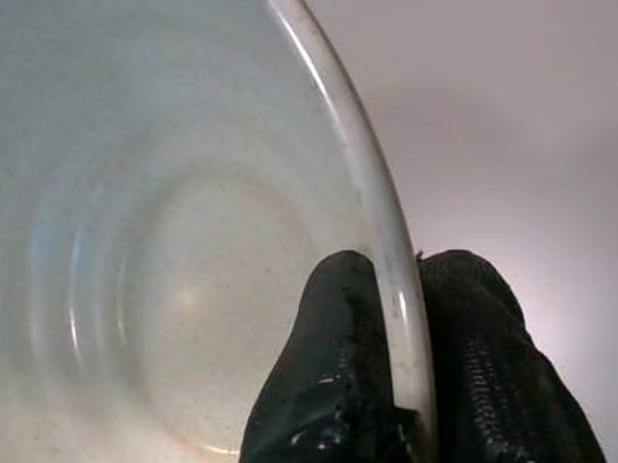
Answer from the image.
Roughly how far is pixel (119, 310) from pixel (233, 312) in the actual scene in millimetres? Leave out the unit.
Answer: 37
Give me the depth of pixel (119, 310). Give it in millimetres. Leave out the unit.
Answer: 150
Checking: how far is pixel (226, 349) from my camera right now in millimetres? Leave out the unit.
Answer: 131
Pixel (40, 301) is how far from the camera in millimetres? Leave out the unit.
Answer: 157
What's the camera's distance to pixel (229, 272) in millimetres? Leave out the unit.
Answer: 131
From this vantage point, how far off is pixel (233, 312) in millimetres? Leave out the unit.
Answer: 129
